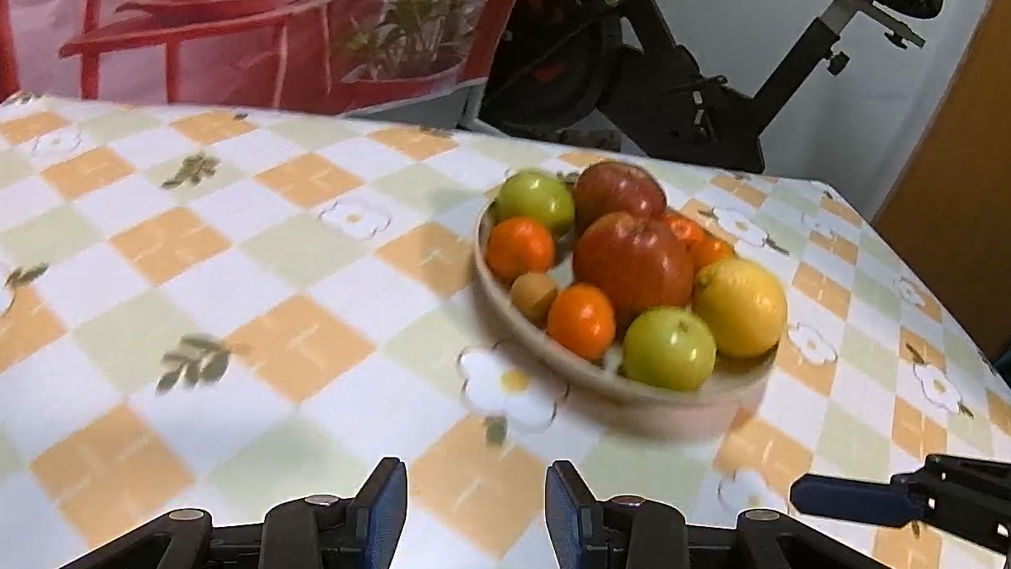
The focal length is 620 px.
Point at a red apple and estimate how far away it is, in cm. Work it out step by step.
Location: (634, 260)
Edges: (577, 281), (684, 248)
Apparent span = sqrt((684 - 577)**2 + (281 - 248)**2) = 112 px
True span ~ 6.2 cm
Distance = focal length * true span / apparent span = 620 * 6.2 / 112 = 34.3 cm
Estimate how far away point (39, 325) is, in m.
0.255
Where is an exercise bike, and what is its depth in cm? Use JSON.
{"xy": [566, 63], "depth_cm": 132.4}
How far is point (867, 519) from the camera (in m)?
0.206
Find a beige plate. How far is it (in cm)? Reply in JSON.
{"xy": [607, 383], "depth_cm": 28.5}
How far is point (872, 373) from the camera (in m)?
0.380
